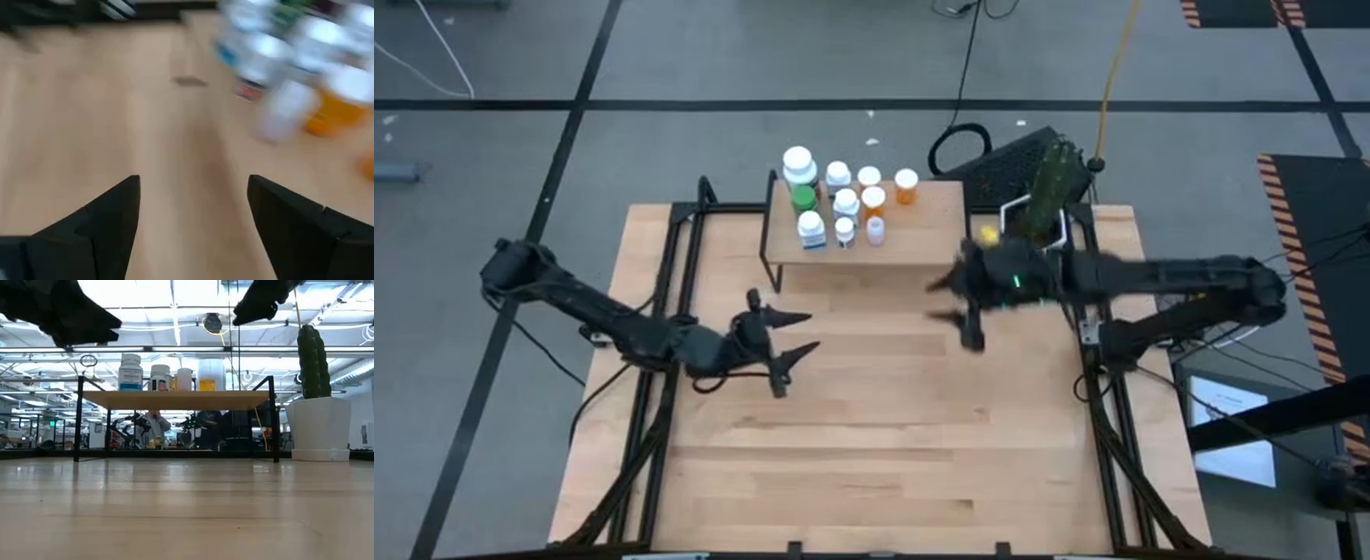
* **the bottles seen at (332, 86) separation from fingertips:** 0.30 m.
